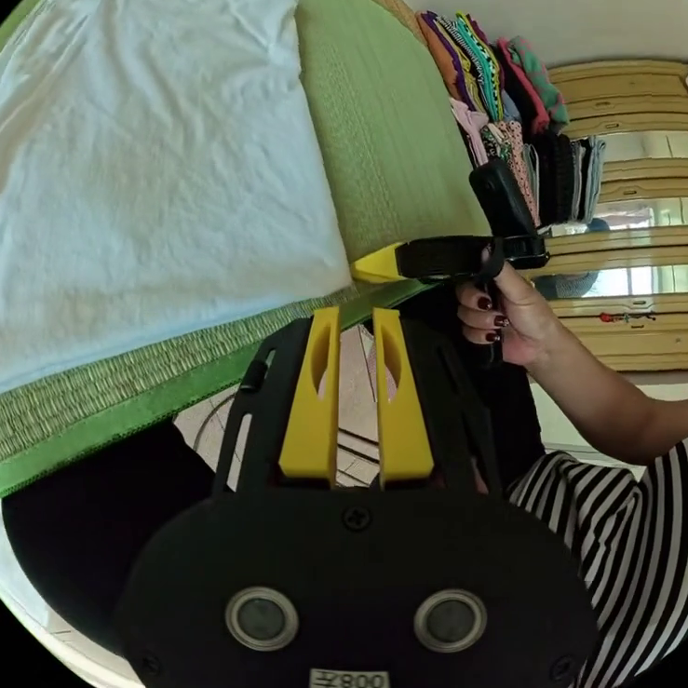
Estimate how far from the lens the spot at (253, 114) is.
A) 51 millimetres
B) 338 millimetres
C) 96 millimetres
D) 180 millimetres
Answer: D
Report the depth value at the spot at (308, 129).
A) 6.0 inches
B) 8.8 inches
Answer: B
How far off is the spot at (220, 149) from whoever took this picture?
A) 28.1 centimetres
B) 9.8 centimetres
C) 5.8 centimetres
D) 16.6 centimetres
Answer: D
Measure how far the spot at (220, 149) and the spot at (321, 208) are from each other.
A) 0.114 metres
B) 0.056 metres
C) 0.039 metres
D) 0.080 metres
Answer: A
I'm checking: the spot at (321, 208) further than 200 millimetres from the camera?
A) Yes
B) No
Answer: A
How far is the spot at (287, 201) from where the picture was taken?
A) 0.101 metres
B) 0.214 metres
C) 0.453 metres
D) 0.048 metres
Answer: B
